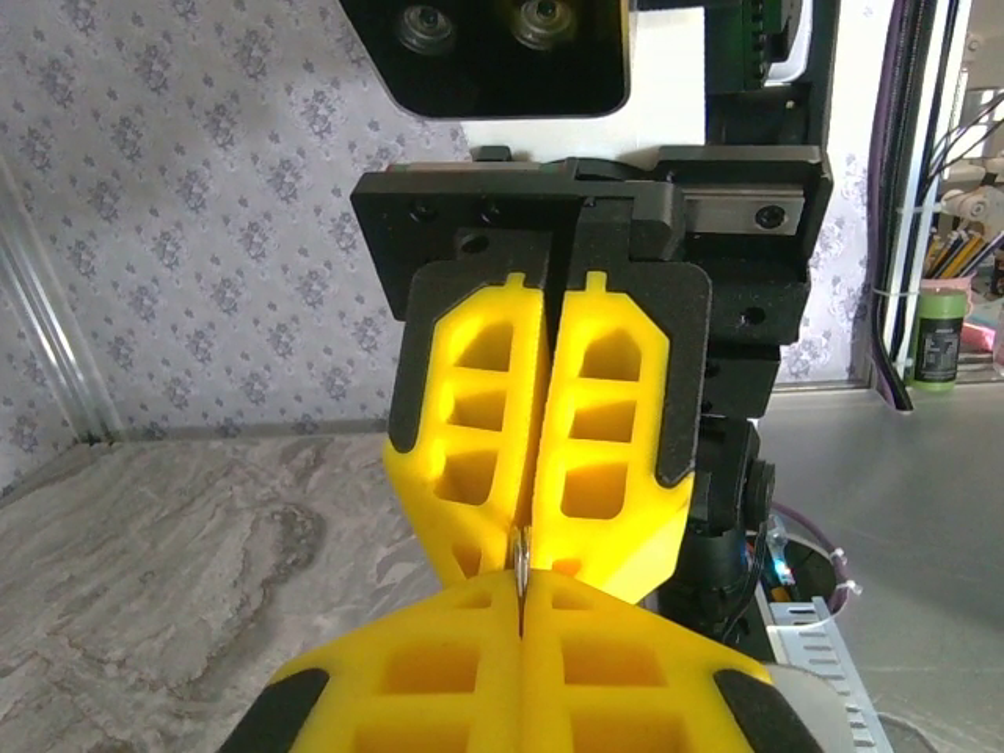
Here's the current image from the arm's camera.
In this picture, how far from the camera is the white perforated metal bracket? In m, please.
0.421
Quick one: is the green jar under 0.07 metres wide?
Yes
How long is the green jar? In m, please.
0.112
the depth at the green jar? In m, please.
0.647
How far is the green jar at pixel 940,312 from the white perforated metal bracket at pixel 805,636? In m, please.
0.420
